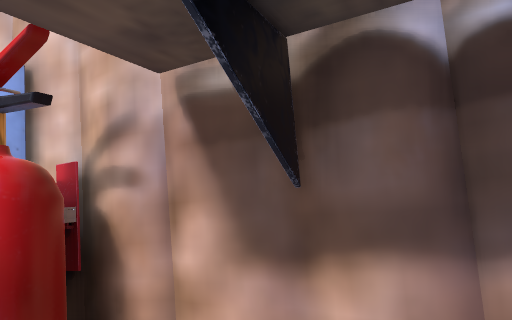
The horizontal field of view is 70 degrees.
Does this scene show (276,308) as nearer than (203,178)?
Yes

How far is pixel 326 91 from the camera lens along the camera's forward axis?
338 millimetres

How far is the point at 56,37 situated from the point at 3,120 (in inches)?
7.46

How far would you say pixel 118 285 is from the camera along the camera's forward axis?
435 mm

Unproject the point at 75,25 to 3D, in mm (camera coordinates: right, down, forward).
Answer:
(-142, -106, 286)

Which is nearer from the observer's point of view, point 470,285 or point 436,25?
point 470,285

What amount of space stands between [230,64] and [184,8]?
76 millimetres

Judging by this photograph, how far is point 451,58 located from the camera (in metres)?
0.303

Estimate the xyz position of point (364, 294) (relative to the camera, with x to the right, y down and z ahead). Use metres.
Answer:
(0.092, 0.114, 0.309)

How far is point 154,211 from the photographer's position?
1.398ft

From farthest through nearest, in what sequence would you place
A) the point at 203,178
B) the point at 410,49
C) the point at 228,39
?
the point at 203,178 → the point at 410,49 → the point at 228,39

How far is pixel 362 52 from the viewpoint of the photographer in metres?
0.320

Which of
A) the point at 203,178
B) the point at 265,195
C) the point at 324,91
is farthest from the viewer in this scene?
the point at 203,178

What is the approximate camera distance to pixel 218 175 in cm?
38.9

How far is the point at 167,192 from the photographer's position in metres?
0.429

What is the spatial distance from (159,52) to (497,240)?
331 mm

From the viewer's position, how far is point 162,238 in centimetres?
42.3

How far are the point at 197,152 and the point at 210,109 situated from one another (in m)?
0.050

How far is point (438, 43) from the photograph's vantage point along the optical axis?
1.001ft

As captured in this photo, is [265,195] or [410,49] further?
[265,195]

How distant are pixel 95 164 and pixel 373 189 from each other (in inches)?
13.86

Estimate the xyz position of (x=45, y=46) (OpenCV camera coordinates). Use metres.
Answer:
(-0.314, -0.169, 0.541)

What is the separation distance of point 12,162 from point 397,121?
375mm
